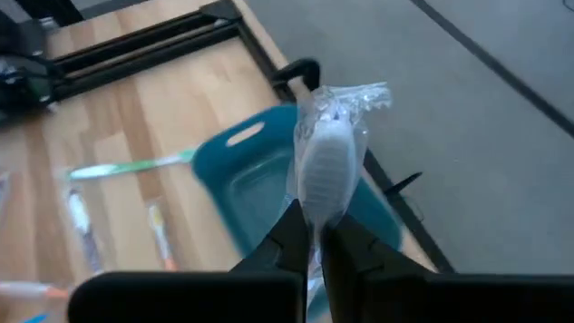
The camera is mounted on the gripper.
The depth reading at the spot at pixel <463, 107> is 1396 millimetres.
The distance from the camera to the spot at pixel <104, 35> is 514 millimetres.
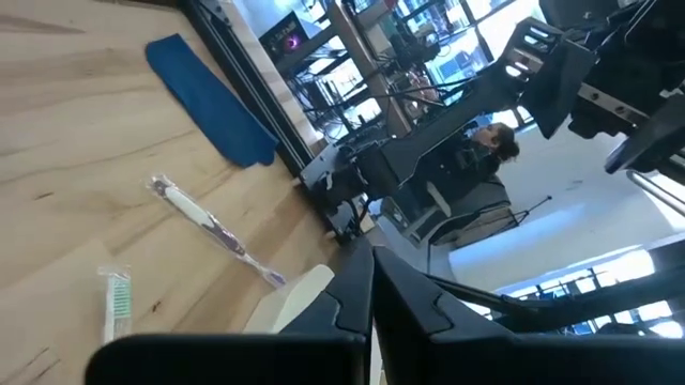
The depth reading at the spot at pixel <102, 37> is 361 millimetres.
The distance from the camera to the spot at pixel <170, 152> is 374 millimetres.
